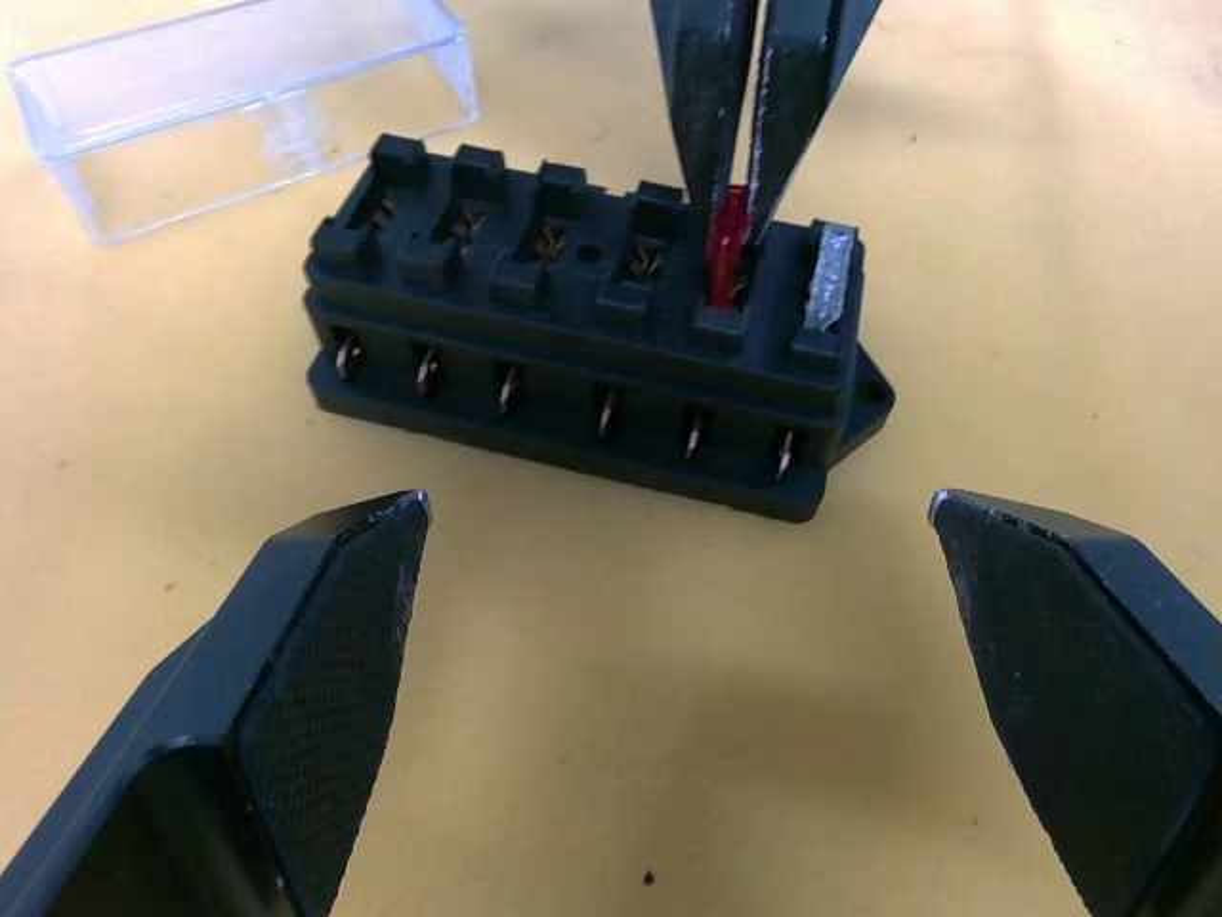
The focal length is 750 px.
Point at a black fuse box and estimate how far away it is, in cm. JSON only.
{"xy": [571, 325], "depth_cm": 11.7}
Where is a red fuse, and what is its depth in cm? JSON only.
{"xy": [728, 266], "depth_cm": 11.8}
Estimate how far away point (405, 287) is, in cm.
12.0
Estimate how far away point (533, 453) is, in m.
0.131
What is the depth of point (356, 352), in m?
0.131
